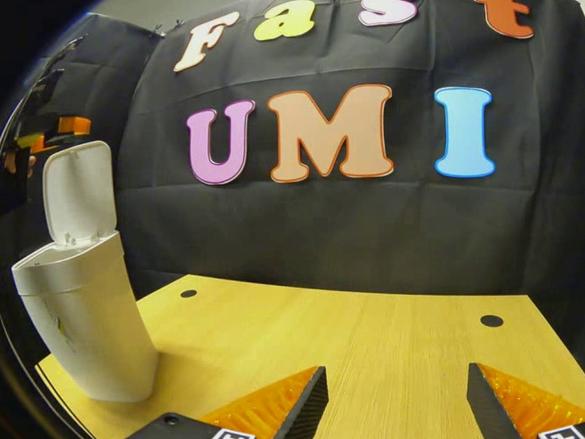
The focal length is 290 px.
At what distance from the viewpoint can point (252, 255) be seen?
0.908m

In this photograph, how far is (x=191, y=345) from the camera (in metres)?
0.527

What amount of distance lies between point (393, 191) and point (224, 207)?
51.5 cm

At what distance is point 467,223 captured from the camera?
25.11 inches

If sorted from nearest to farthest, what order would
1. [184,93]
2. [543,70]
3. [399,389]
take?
1. [399,389]
2. [543,70]
3. [184,93]

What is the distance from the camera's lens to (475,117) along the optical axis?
1.984 feet

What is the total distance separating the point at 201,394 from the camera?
374mm

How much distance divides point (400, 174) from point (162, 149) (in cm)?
81.6

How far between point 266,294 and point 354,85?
2.251 ft

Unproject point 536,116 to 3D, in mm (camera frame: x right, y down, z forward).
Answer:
(583, -349, 527)

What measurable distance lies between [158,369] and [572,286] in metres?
1.066

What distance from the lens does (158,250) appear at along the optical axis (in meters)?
1.029

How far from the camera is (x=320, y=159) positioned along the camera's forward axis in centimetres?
78.8

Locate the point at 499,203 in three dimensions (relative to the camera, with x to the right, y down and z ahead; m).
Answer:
(0.505, -0.066, 0.600)

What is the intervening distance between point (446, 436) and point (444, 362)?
6.80 inches

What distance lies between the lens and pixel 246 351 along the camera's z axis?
49.8cm

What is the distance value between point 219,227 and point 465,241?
733 mm

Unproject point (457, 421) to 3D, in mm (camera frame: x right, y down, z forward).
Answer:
(189, 291, 243)

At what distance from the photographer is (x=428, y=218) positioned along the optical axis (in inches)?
26.75

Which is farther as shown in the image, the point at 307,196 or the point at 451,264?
the point at 307,196

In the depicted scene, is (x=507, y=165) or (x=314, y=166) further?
(x=314, y=166)

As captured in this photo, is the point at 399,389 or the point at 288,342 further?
the point at 288,342

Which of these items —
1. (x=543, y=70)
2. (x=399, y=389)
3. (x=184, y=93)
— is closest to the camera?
(x=399, y=389)
